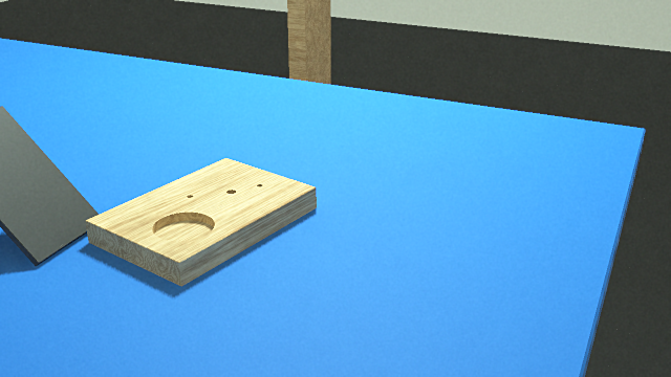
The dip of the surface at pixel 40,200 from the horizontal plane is 44 deg.
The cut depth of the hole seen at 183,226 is 0.3 inches.
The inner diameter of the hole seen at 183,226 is 2.0 inches.
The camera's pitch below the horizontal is 25 deg.
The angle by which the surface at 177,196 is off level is 0 deg.
